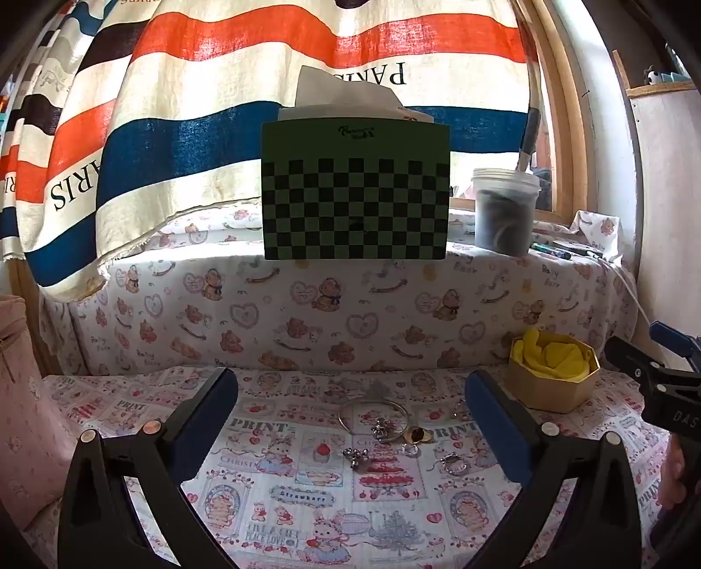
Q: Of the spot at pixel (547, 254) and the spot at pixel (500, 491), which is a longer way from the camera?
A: When the spot at pixel (547, 254) and the spot at pixel (500, 491) are compared by camera distance, the farther is the spot at pixel (547, 254).
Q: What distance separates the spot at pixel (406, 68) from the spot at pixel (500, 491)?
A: A straight line from the spot at pixel (406, 68) to the spot at pixel (500, 491) would be 44.7 cm long.
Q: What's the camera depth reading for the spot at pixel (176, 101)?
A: Looking through the camera, the spot at pixel (176, 101) is about 17.7 cm away.
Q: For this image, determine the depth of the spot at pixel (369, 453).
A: The spot at pixel (369, 453) has a depth from the camera of 19.0 cm.
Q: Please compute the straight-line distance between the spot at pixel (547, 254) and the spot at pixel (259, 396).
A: The spot at pixel (547, 254) and the spot at pixel (259, 396) are 41.7 cm apart.
